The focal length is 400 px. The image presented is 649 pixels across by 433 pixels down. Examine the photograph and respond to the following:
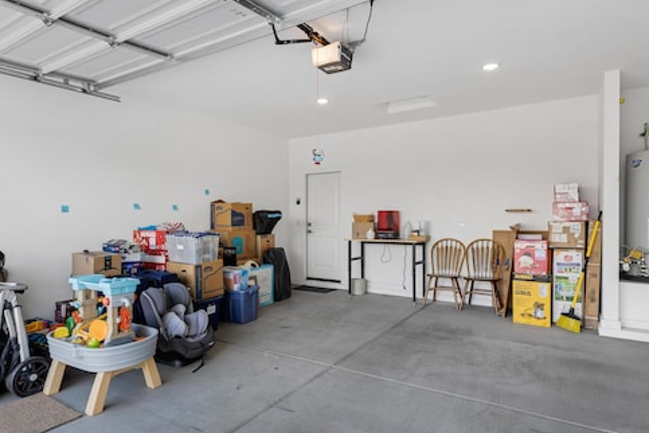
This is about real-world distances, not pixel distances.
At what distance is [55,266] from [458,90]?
4.99 m

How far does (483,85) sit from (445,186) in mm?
1842

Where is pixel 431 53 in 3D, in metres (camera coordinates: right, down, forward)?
(0.99, -1.52, 3.75)

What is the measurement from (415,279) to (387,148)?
2.17 m

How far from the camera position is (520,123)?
572cm

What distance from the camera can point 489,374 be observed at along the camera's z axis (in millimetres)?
3496

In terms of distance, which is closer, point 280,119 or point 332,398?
point 332,398

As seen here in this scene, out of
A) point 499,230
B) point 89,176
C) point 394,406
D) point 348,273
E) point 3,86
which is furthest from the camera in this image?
point 348,273

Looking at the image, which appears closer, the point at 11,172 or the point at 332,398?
the point at 332,398

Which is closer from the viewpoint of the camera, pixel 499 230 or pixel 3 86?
pixel 3 86

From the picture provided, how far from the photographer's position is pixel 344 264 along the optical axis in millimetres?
7188

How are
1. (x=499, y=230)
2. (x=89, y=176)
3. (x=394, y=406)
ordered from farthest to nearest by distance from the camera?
(x=499, y=230) → (x=89, y=176) → (x=394, y=406)

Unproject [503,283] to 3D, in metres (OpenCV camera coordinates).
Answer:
(2.40, 0.90, 5.59)

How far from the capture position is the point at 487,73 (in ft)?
14.3

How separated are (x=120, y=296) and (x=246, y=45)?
231cm

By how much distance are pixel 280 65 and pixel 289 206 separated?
3979mm

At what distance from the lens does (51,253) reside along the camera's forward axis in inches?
153

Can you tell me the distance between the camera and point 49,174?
3864mm

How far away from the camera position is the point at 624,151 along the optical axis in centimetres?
516

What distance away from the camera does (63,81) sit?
152 inches

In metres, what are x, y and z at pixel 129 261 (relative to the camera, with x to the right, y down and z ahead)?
(-2.21, 0.51, 4.31)

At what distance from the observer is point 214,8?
2.48 meters

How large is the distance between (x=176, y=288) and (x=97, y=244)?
126 centimetres
